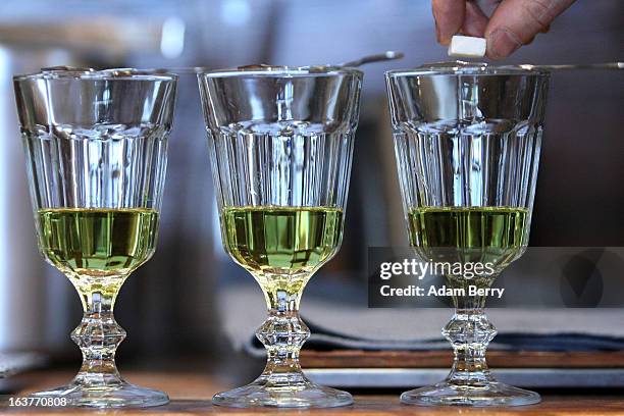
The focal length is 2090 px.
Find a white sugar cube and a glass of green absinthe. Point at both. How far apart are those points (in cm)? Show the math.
White sugar cube: at (467, 47), depth ≈ 103.5 cm
Glass of green absinthe: at (469, 197), depth ≈ 97.7 cm
Offset in the image plane ≈ 7.5 cm
Depth offset = 103.5 - 97.7 = 5.8 cm
Distance = √(offset in the image plane² + depth offset²) = √(7.5² + 5.8²) = 9.5 cm
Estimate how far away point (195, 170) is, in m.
1.072
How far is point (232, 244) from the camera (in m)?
0.982
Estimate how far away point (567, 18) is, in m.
1.057
